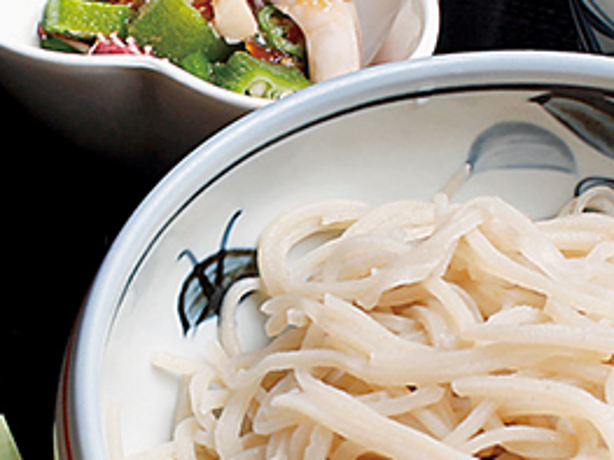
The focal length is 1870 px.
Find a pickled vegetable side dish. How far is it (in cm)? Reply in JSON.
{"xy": [218, 5], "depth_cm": 41.9}
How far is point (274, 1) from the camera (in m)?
0.42
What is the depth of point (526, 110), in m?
0.36
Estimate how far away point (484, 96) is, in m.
0.36
